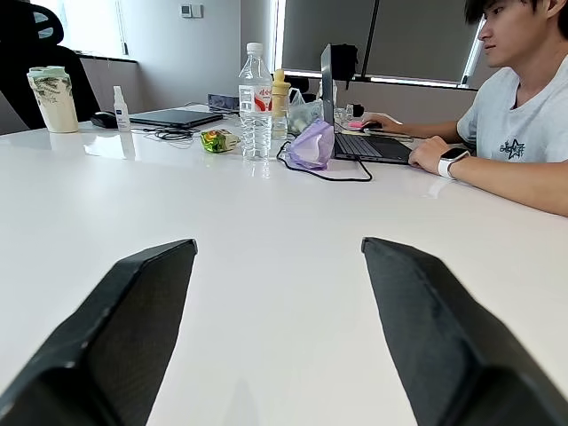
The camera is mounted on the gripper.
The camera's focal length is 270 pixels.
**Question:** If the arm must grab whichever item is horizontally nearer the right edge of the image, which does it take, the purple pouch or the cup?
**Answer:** the purple pouch

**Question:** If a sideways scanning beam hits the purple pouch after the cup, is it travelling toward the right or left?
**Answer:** right

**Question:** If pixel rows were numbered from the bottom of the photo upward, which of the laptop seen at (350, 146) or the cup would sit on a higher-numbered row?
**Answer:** the cup

